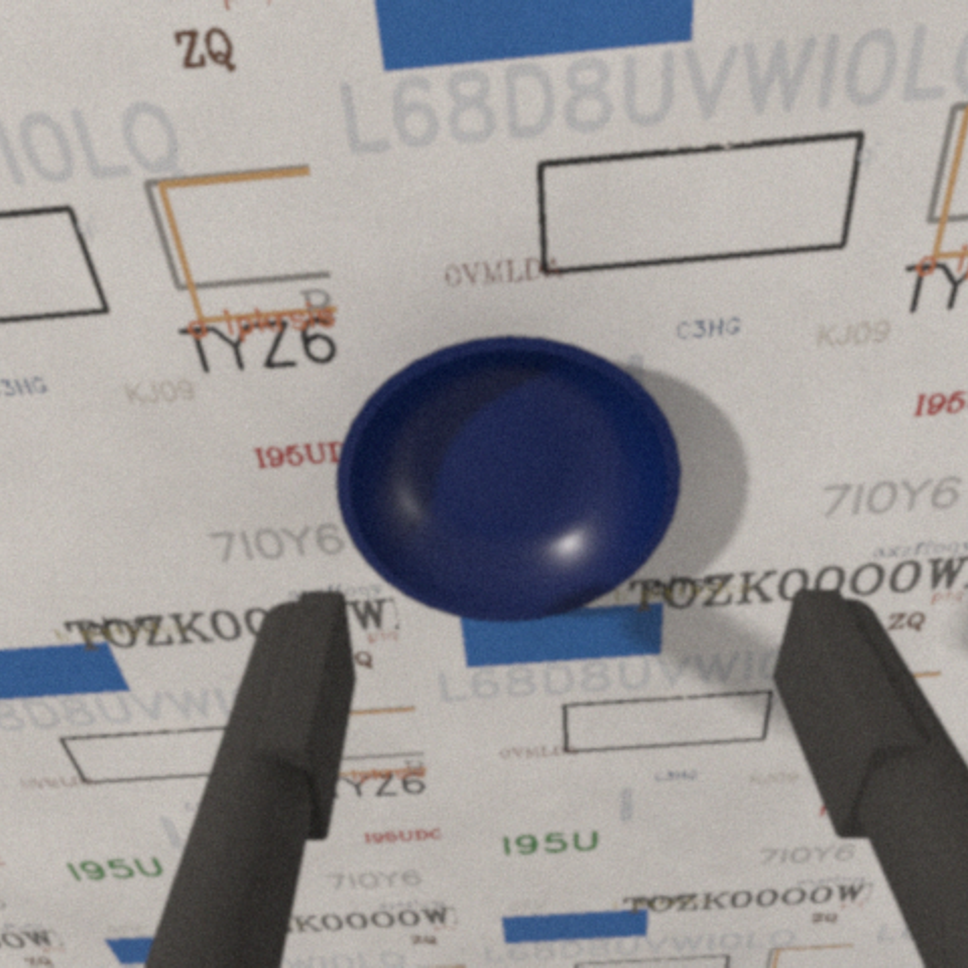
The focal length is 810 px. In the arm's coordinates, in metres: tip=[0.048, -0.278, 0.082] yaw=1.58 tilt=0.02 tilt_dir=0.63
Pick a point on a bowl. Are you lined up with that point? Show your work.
Bowl: at (509, 478)
Where the gripper would land: (540, 446)
Offset right in the image ≈ -0.007 m
Offset up in the image ≈ -0.009 m
Image right, in the arm's axes = (cos(yaw), sin(yaw)) = (cos(1.58), sin(1.58)) = (-0.009, 1.000)
Image up, in the arm's axes = (-sin(yaw), cos(yaw)) = (-1.000, -0.009)
Move = offset right * image right + offset up * image up = -0.007 * (-0.009, 1.000) + (-0.009) * (-1.000, -0.009) = (0.009, -0.007) m
Goal = tip + move = (0.048, -0.278) + (0.009, -0.007) = (0.057, -0.285) m
Distance to move = sqrt(0.009^2 + (-0.007)^2) = 0.011 m
Lined up (within 0.02 m)? 0.011 < 0.02, so yes
